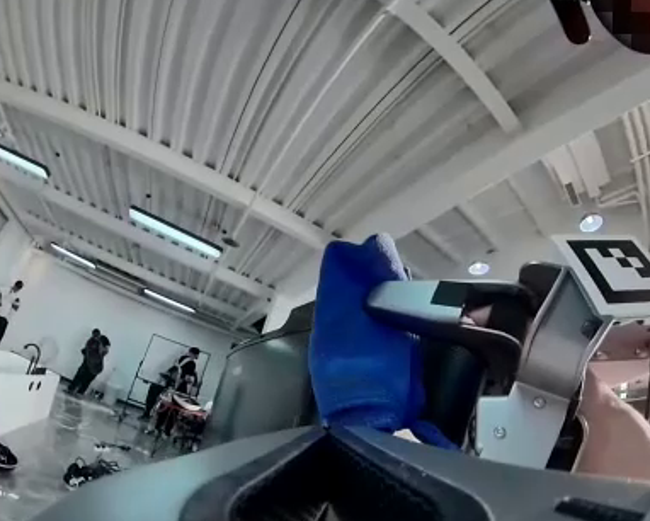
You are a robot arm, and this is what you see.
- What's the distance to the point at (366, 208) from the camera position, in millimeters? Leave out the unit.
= 2448
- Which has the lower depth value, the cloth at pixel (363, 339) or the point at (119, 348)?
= cloth at pixel (363, 339)
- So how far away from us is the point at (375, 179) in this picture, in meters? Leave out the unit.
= 2.150
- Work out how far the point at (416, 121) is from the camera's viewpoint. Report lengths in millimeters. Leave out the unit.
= 1655
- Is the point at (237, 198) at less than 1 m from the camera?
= no
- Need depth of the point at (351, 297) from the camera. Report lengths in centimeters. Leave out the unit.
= 19.5
